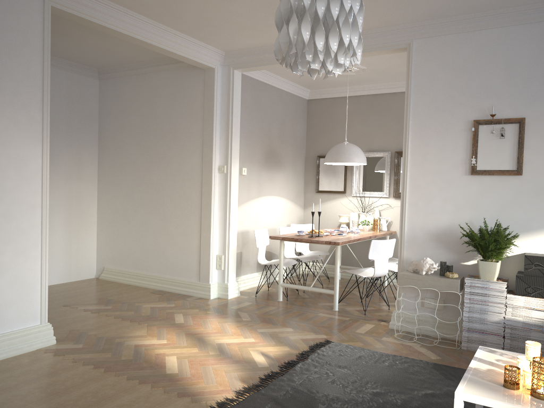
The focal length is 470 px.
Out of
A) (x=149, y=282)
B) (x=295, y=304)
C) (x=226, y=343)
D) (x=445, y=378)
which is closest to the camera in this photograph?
(x=445, y=378)

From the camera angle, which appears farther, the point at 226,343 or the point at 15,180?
the point at 226,343

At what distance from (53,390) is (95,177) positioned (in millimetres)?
3946

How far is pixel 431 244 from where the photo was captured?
424 cm

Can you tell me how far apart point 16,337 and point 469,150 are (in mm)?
3901

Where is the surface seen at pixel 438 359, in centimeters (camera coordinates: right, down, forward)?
(128, 114, 361)

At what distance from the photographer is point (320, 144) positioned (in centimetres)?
713

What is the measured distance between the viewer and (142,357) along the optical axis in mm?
3459

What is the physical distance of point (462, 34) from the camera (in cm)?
407

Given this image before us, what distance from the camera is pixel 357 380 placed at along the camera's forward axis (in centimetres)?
315

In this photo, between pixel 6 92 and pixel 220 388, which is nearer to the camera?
pixel 220 388

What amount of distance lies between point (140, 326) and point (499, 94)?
12.1ft

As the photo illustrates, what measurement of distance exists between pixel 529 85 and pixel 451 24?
0.84 m

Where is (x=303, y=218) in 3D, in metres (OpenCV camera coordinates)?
(0.48, 0.11, 7.30)

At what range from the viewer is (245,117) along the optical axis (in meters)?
5.84

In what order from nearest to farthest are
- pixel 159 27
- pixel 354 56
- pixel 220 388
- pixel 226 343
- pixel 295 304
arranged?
pixel 354 56 < pixel 220 388 < pixel 226 343 < pixel 159 27 < pixel 295 304

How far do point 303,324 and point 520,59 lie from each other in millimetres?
2955

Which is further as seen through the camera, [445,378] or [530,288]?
[530,288]

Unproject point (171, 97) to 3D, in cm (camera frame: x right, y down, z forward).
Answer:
(-120, -137, 565)

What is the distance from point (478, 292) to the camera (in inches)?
150

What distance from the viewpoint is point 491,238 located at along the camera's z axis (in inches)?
148

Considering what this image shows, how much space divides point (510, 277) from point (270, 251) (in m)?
3.28

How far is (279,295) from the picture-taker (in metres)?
5.39
